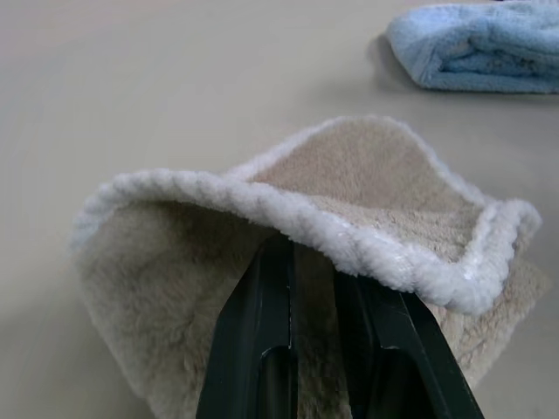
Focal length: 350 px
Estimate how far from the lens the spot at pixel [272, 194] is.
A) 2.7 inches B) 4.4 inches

A

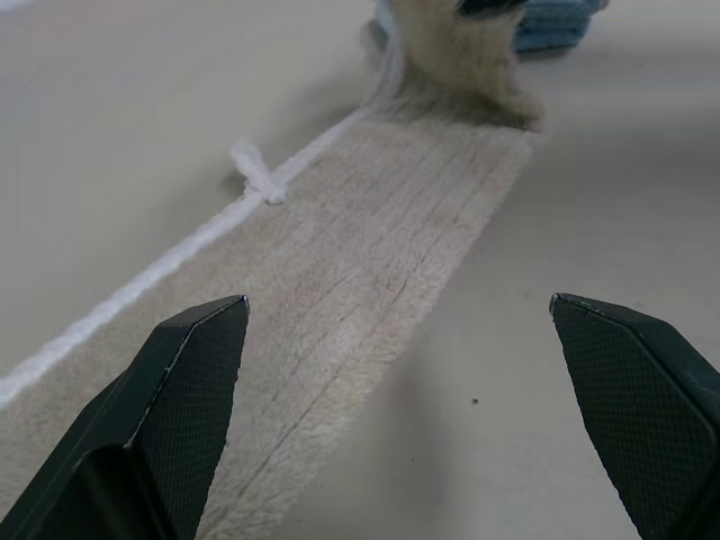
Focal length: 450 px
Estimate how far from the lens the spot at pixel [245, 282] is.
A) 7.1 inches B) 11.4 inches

A

